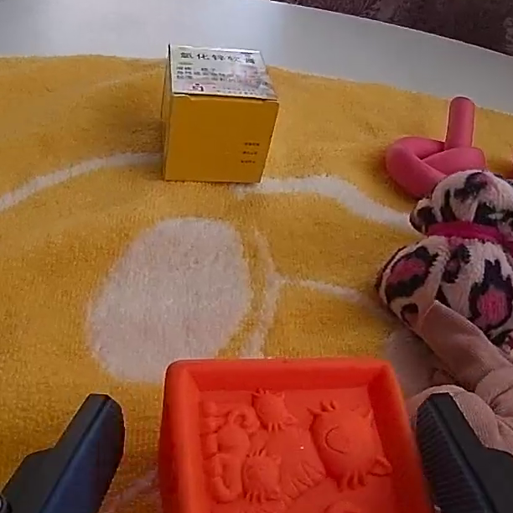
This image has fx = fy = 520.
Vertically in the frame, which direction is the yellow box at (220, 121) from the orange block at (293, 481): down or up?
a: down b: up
b

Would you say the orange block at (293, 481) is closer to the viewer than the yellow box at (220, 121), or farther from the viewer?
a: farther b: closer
b

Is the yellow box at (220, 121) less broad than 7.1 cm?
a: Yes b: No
a

